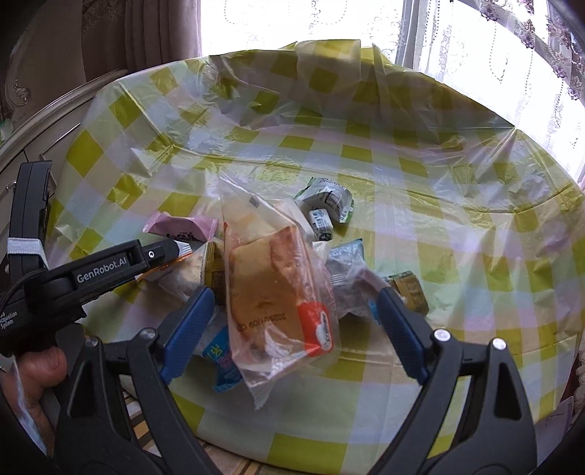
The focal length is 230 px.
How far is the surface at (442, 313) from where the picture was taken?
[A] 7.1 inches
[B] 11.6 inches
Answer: [A] 7.1 inches
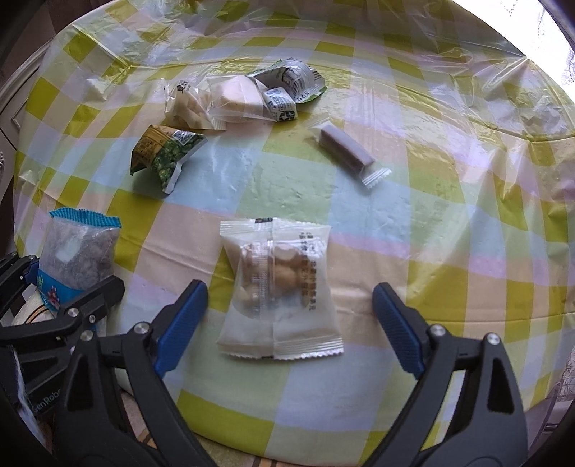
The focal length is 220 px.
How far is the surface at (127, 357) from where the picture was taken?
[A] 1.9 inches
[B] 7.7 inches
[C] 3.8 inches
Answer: [A] 1.9 inches
